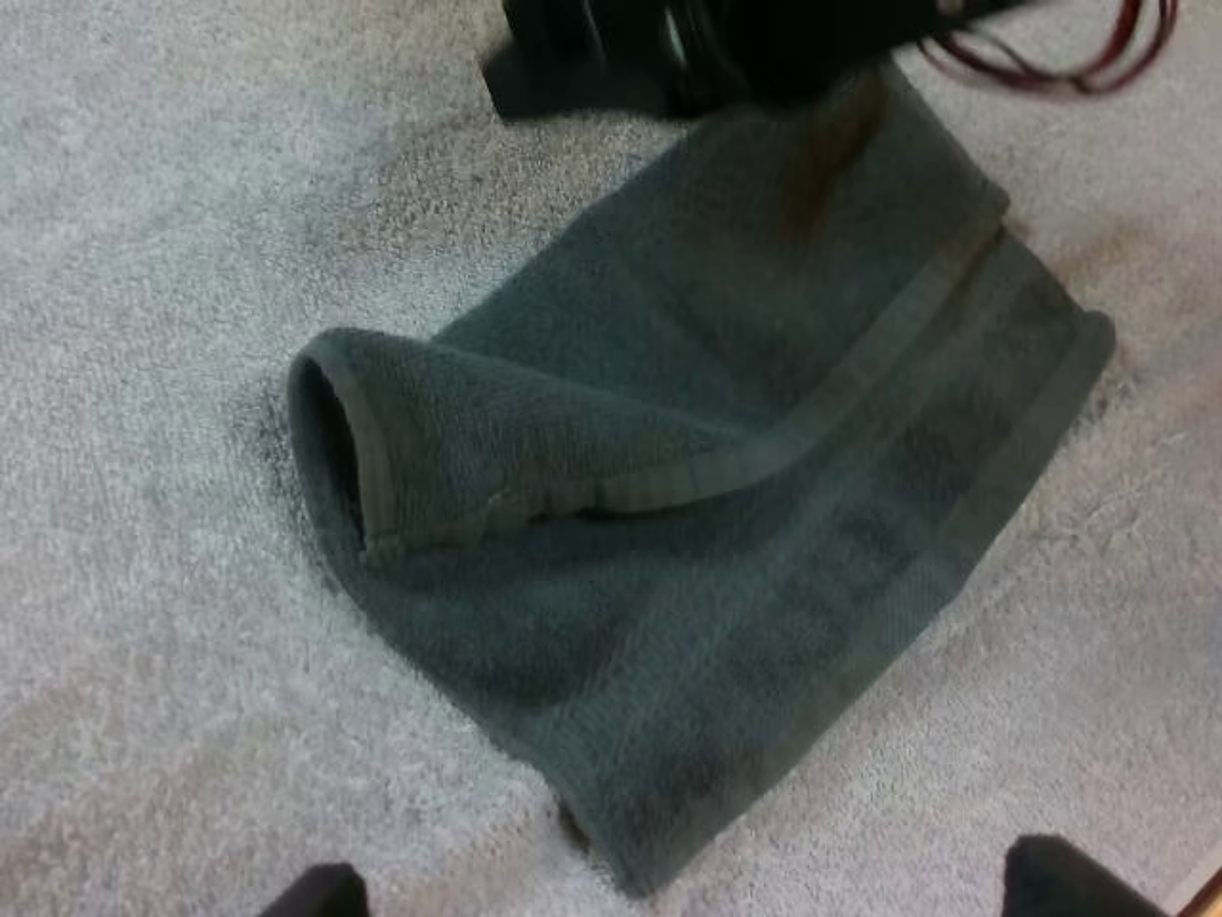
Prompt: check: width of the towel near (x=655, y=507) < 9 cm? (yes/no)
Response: no

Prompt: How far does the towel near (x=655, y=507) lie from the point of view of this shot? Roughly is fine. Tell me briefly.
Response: About 37 cm.

